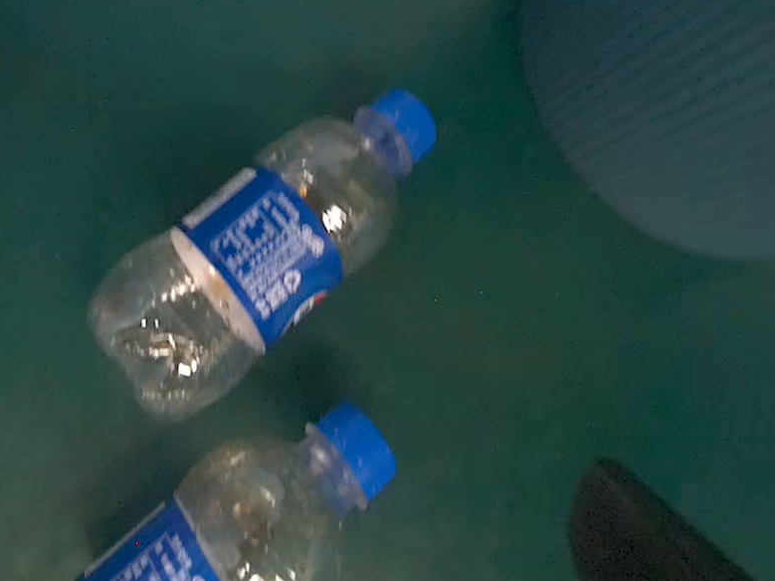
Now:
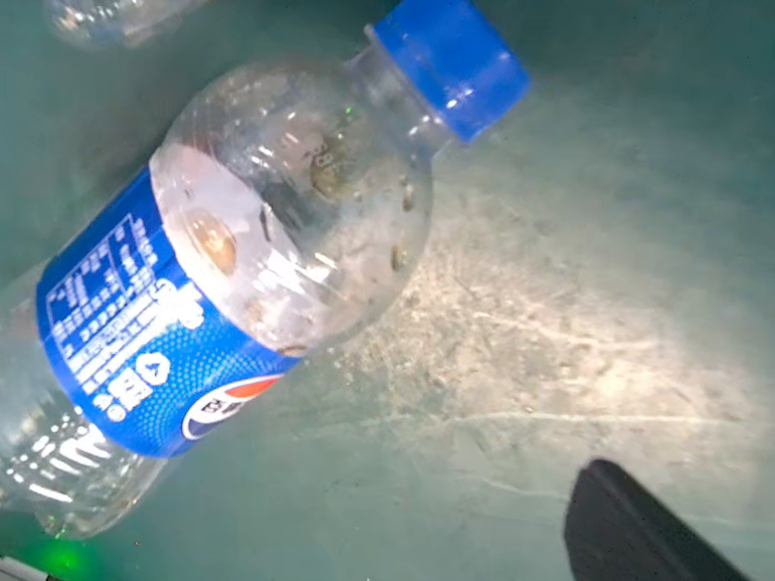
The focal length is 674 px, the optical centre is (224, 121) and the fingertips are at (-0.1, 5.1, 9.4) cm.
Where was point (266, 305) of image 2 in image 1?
out of view
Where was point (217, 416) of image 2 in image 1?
out of view
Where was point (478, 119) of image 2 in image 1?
[373, 486]
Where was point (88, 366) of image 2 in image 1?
out of view
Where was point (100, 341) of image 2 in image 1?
out of view
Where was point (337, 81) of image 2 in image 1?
[292, 457]
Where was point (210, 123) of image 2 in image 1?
[220, 476]
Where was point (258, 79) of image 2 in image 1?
[243, 450]
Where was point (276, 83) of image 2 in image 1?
[254, 454]
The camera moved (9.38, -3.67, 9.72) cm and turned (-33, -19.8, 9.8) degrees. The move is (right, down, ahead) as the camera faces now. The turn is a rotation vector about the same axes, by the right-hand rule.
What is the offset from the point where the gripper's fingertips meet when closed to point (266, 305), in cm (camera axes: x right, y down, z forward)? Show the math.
Match in image 1: out of view, so can't triangulate
Depth ≈ 13.3 cm
Right of the camera ≈ 0.8 cm
Down from the camera ≈ 3.4 cm
Offset = (right, down, depth) - fingertips = (0.8, 3.4, 13.3) - (-0.1, 5.1, 9.4) = (0.9, -1.7, 3.9) cm
Is that point where the fingertips would close? no
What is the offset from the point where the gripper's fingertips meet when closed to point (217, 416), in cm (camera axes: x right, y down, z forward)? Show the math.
Match in image 1: out of view, so can't triangulate
Depth ≈ 15.1 cm
Right of the camera ≈ -0.1 cm
Down from the camera ≈ 6.1 cm
Offset = (right, down, depth) - fingertips = (-0.1, 6.1, 15.1) - (-0.1, 5.1, 9.4) = (0.0, 1.0, 5.7) cm
Is that point where the fingertips would close? no
